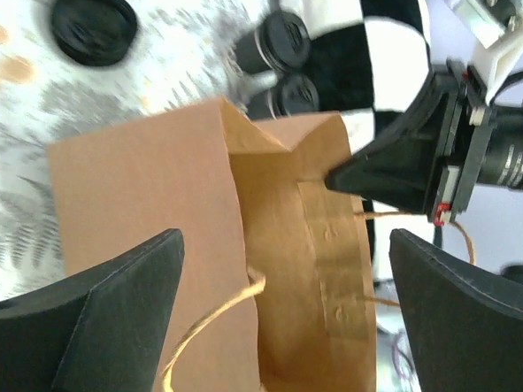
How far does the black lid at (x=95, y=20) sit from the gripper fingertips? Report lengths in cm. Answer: 43.0 cm
